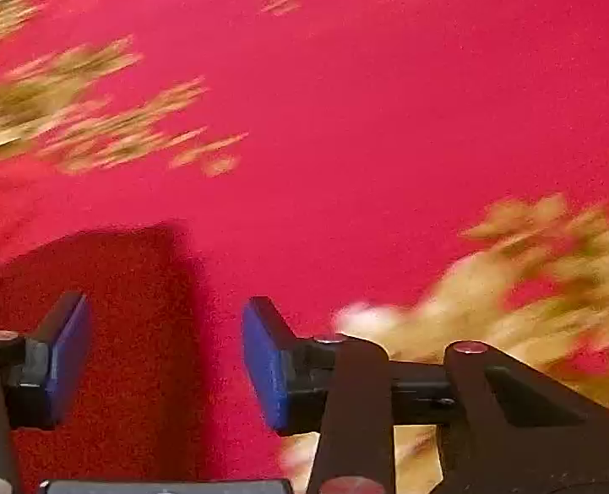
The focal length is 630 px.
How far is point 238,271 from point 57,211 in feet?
0.570

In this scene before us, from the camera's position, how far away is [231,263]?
0.342m

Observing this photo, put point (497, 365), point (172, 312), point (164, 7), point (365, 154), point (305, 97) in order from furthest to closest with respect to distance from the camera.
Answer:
point (164, 7), point (305, 97), point (365, 154), point (172, 312), point (497, 365)

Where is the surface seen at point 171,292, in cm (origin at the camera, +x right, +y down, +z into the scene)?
(-6.8, 2.4, 32.3)

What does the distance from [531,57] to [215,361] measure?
0.268 meters

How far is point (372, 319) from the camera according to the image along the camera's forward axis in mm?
290

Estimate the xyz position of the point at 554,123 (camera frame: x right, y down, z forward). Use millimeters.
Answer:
(143, -64, 334)

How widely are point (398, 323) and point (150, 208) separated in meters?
0.192

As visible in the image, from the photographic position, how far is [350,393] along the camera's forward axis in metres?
0.086

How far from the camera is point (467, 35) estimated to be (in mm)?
417

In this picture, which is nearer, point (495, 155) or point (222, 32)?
point (495, 155)

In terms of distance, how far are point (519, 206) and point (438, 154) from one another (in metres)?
0.064

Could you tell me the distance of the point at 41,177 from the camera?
476 mm

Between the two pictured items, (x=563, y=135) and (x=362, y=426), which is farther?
(x=563, y=135)

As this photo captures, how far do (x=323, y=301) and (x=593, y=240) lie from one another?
0.133m

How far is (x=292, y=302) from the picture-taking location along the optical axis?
31.2cm

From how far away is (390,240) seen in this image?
12.58 inches

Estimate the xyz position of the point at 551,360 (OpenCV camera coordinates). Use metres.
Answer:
(0.103, 0.048, 0.246)

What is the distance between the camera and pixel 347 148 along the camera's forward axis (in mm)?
378

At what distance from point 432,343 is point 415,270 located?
0.140ft

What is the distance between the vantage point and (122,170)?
44.1cm

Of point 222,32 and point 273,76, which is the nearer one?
point 273,76

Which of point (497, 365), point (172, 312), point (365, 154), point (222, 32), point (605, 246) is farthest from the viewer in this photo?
point (222, 32)
